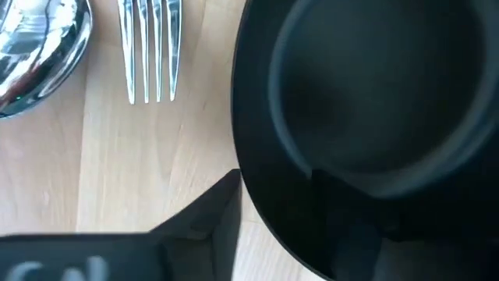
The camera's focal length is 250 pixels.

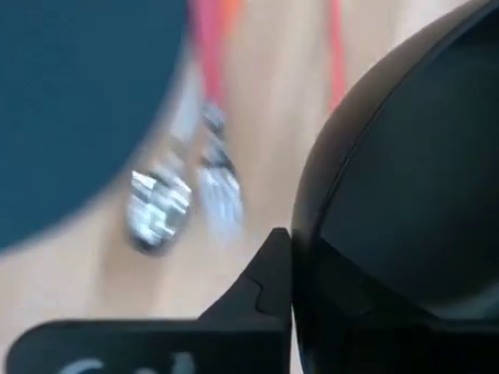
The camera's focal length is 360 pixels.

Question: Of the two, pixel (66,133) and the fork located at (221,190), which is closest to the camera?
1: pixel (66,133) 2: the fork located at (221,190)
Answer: 1

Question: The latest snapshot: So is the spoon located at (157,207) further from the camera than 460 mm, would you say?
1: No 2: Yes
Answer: 1

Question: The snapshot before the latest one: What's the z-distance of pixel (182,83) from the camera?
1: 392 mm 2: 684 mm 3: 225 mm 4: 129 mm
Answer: 4

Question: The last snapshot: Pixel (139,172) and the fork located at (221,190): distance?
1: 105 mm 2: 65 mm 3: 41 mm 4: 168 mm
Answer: 2

